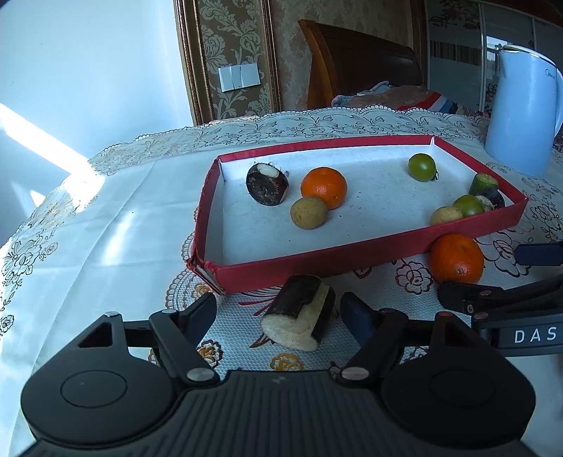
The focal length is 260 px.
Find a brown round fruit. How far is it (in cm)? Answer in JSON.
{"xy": [308, 212], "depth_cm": 21.3}
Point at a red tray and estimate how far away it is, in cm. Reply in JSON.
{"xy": [352, 252], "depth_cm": 16.4}
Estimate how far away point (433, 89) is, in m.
2.739
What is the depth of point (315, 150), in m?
0.319
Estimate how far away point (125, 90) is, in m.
0.617
